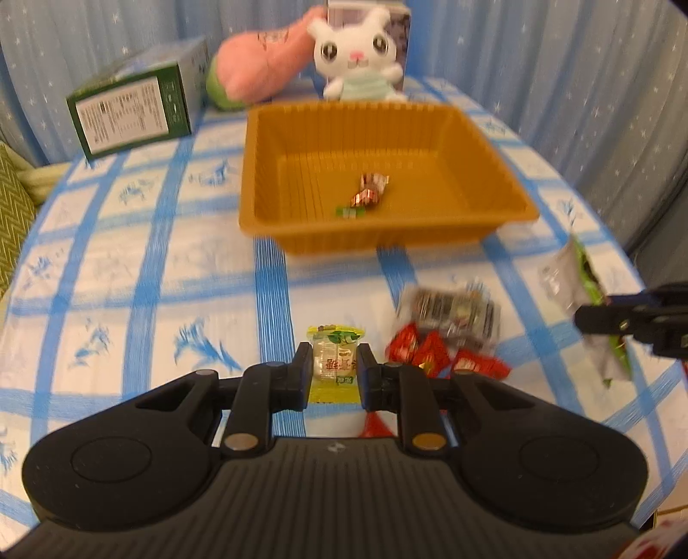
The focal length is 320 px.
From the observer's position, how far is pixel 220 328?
250 millimetres

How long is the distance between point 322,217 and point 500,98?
0.682m

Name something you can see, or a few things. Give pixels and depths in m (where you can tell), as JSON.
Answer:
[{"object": "white bunny plush", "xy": [359, 56], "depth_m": 0.379}, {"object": "small yellow-green wrapped candy", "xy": [335, 365], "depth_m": 0.140}, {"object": "pink plush", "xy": [258, 73], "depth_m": 0.417}, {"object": "orange tray", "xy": [494, 172], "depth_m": 0.310}, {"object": "clear dark packet", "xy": [451, 307]}, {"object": "brown wrapped candy", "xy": [371, 194], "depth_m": 0.329}]

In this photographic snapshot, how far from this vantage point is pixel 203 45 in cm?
47.0

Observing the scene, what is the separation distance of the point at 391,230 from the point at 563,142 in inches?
34.85

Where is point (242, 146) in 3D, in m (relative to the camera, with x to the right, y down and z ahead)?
(-0.130, -0.176, 0.412)

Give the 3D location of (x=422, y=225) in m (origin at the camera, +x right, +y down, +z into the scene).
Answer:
(0.069, -0.037, 0.247)

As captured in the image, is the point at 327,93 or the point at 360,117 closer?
the point at 360,117

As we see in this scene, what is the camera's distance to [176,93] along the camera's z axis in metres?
0.372

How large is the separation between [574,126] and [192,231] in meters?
1.028

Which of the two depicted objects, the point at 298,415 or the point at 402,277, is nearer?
the point at 298,415

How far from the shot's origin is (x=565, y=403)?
21.1cm

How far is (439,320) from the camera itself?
0.235 m

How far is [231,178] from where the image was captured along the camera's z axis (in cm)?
36.5

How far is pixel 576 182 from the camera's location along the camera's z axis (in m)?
0.853

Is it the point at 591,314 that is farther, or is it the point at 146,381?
the point at 146,381

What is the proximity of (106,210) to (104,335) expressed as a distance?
0.606ft

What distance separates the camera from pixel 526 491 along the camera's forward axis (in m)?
0.040
